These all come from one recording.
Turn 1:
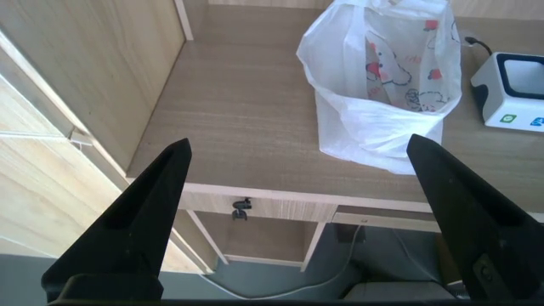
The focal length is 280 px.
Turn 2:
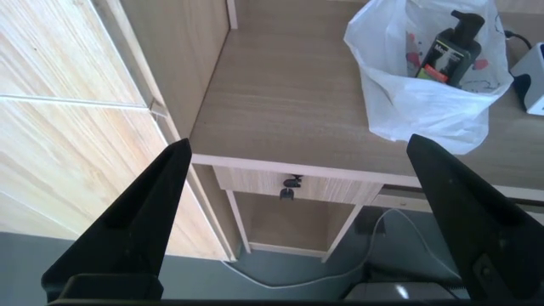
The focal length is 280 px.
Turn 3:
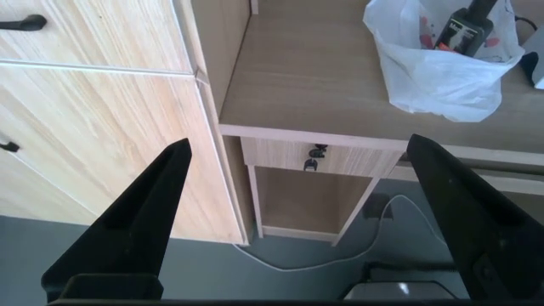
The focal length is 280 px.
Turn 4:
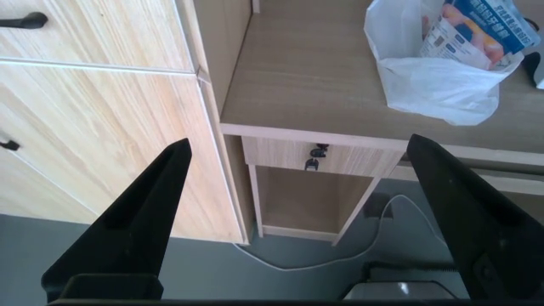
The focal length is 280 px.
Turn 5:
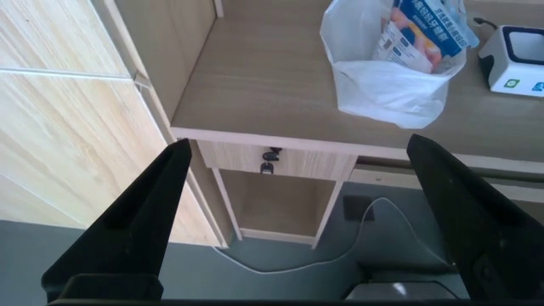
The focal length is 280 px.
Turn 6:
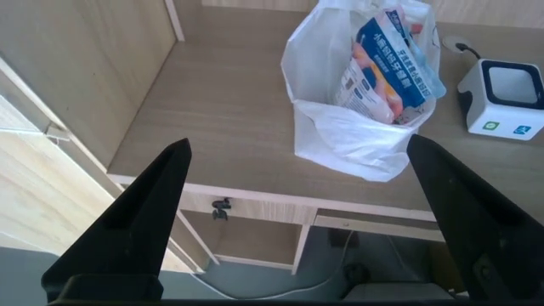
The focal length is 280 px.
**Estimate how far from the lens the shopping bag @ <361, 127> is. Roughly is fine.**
about 34 centimeters

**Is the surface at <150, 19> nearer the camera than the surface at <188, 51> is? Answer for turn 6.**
yes

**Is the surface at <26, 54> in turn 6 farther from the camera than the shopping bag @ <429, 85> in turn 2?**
no

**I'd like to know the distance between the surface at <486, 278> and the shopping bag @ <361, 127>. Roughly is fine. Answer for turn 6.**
about 27 centimeters

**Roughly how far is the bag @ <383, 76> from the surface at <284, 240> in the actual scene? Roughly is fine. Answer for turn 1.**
about 60 centimeters

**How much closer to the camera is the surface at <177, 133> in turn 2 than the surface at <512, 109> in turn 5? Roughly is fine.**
8 centimeters

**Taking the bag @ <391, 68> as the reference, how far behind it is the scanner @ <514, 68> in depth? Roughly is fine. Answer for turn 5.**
about 6 centimeters

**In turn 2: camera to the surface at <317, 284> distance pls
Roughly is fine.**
about 94 centimeters

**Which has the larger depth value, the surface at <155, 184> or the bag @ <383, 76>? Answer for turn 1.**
the bag @ <383, 76>

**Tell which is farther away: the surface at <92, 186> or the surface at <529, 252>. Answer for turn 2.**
the surface at <92, 186>

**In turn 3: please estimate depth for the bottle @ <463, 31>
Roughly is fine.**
about 44 centimeters

